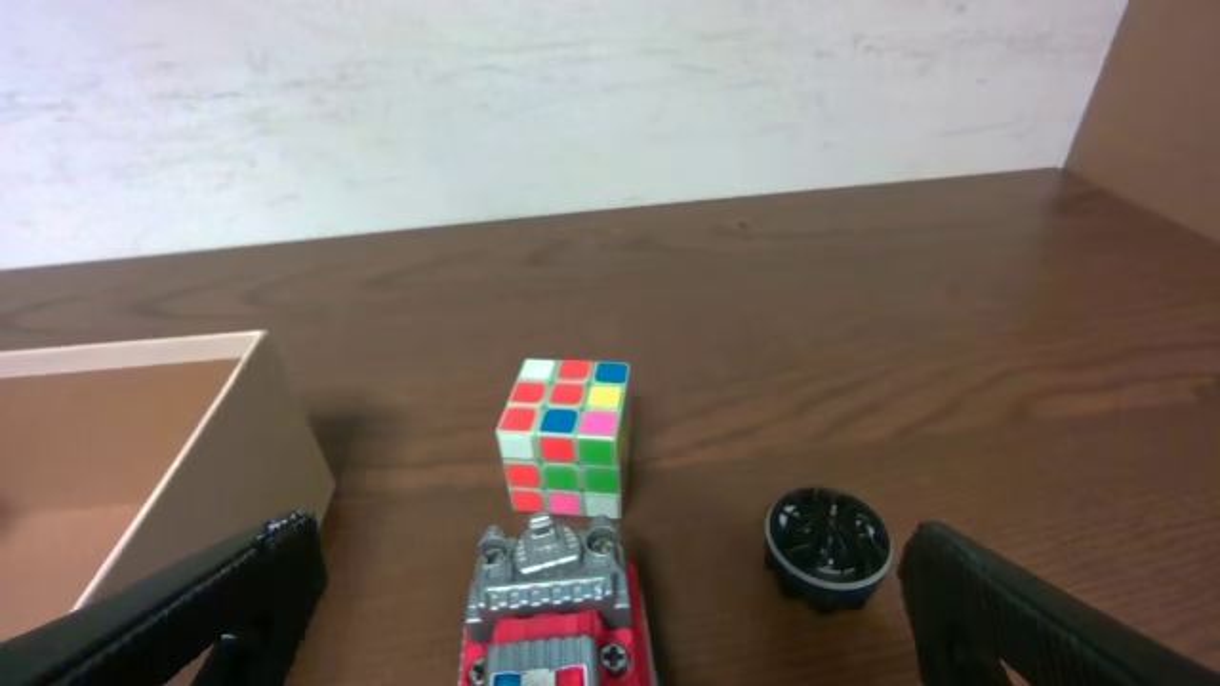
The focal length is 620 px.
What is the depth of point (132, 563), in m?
0.180
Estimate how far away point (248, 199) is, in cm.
56.9
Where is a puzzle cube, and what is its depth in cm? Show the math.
Position in the image: (561, 431)
Endpoints: (496, 433), (625, 440)
Size in pixels = √((625 − 496)² + (440 − 433)²) = 129 px
Physical size ≈ 5.8 cm
Depth = focal length × physical size ÷ size in pixels = 620 × 5.8 ÷ 129 = 27.9 cm
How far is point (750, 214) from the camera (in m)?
0.584
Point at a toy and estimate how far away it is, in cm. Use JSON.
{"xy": [557, 625], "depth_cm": 18.7}
